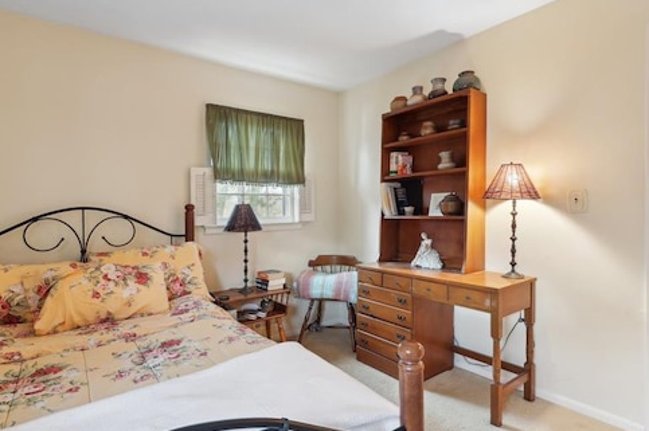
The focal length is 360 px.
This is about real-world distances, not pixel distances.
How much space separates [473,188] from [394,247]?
95 cm

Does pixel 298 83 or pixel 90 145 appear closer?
pixel 90 145

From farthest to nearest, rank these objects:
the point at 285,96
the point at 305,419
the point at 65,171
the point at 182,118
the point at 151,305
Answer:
the point at 285,96 > the point at 182,118 > the point at 65,171 > the point at 151,305 > the point at 305,419

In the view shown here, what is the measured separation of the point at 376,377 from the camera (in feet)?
8.74

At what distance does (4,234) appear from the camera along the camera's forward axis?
2226mm

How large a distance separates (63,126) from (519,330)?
3490 millimetres

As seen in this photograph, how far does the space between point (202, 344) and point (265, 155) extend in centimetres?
211

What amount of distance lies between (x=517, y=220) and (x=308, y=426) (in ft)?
7.37

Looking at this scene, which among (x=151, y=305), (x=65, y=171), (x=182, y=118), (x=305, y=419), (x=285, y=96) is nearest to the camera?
(x=305, y=419)

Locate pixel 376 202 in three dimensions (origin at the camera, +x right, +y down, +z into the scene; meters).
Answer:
(0.51, -0.13, 3.58)

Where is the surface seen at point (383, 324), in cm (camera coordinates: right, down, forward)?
(45, 84, 275)

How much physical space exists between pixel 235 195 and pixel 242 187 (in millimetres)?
102

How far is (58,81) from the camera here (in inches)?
94.8

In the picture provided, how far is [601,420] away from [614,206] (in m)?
1.25

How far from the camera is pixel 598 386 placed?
7.12 feet

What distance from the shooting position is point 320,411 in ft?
3.29

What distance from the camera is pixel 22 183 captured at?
2.29 m

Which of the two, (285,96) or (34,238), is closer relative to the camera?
(34,238)

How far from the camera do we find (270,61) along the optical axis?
3.10 m

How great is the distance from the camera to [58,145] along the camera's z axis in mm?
2404

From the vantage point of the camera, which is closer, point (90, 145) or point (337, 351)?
point (90, 145)

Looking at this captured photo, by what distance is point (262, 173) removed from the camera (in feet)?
10.9

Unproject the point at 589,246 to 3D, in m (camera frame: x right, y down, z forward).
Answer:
(1.59, 0.19, 2.23)
